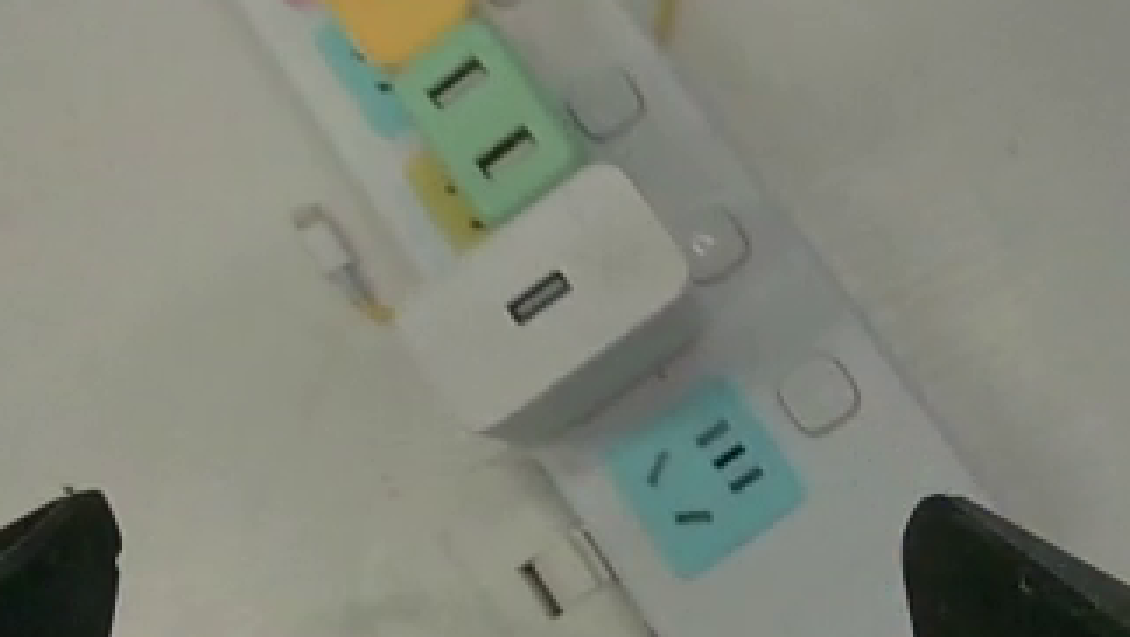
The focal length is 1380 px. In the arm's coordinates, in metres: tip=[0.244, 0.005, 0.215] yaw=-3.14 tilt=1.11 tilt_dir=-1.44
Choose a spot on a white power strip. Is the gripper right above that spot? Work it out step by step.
White power strip: at (746, 488)
Spot straight below the gripper: (706, 601)
Gap right in the picture ≈ 0.009 m
Gap up in the picture ≈ 0.025 m
Picture right, in the arm's axes = (cos(yaw), sin(yaw)) = (cos(-3.14), sin(-3.14)) = (-1.000, -0.002)
Picture up, in the arm's axes = (-sin(yaw), cos(yaw)) = (0.002, -1.000)
Move = gap right × picture right + gap up × picture up = 0.009 × (-1.000, -0.002) + 0.025 × (0.002, -1.000) = (-0.009, -0.025) m
New position = tip + move = (0.244, 0.005) + (-0.009, -0.025) = (0.235, -0.020) m
Length of the move = √((-0.009)² + (-0.025)²) = 0.027 m
Lined up (within 0.02 m)? 0.027 ≥ 0.02, so no
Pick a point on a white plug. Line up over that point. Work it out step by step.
White plug: at (575, 302)
Spot straight below the gripper: (706, 601)
Gap right in the picture ≈ -0.016 m
Gap up in the picture ≈ 0.054 m
Picture right, in the arm's axes = (cos(yaw), sin(yaw)) = (cos(-3.14), sin(-3.14)) = (-1.000, -0.002)
Picture up, in the arm's axes = (-sin(yaw), cos(yaw)) = (0.002, -1.000)
Move = gap right × picture right + gap up × picture up = -0.016 × (-1.000, -0.002) + 0.054 × (0.002, -1.000) = (0.016, -0.054) m
New position = tip + move = (0.244, 0.005) + (0.016, -0.054) = (0.260, -0.049) m
Length of the move = √(0.016² + (-0.054)²) = 0.056 m
Lined up already (within 0.02 m)? 0.056 ≥ 0.02, so no
